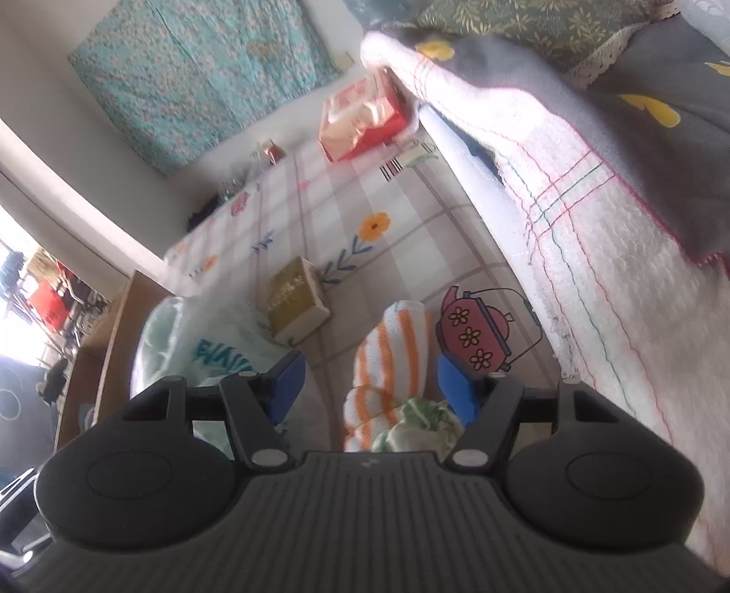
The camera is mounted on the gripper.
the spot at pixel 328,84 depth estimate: 154.9 cm.
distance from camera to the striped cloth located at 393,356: 22.0 cm.
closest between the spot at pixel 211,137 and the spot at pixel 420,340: The spot at pixel 420,340.
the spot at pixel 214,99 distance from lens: 151.4 cm.
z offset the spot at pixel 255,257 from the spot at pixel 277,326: 17.0 cm.
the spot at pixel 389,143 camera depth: 42.3 cm.
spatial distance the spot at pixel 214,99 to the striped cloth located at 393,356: 186.2 cm.
